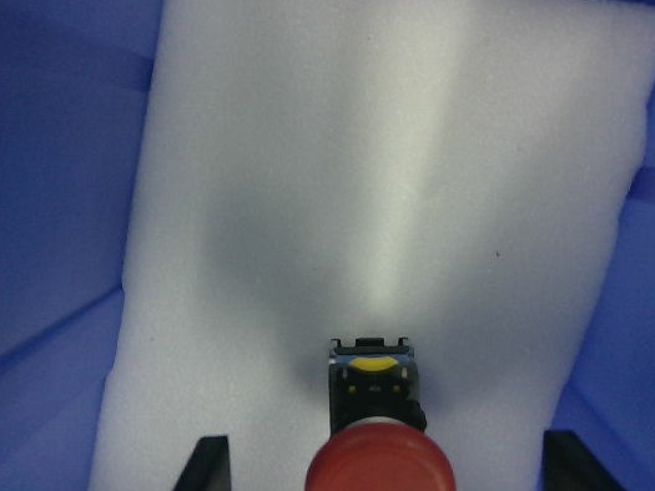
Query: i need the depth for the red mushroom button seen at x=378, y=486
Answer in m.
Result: From the lens, the red mushroom button seen at x=378, y=486 is about 0.146 m away.
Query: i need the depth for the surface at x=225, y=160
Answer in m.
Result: From the lens, the surface at x=225, y=160 is about 0.208 m away.
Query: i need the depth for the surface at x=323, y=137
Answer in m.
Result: From the lens, the surface at x=323, y=137 is about 0.205 m away.
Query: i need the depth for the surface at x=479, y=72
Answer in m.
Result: From the lens, the surface at x=479, y=72 is about 0.199 m away.
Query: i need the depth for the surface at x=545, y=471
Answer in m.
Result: From the lens, the surface at x=545, y=471 is about 0.151 m away.
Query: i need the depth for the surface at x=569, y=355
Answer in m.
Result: From the lens, the surface at x=569, y=355 is about 0.217 m away.
